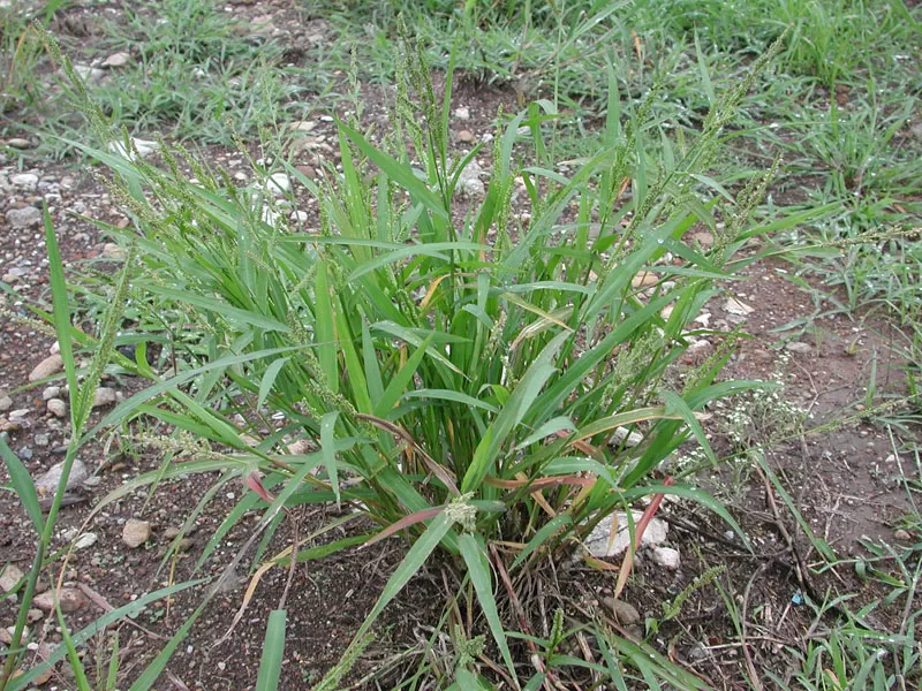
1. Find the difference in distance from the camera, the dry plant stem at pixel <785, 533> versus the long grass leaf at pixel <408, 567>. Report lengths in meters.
0.37 metres
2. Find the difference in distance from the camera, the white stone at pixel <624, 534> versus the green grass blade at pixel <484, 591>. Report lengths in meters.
0.33 metres
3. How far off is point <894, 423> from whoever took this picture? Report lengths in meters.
1.46 metres
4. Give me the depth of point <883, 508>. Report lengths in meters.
1.39 metres
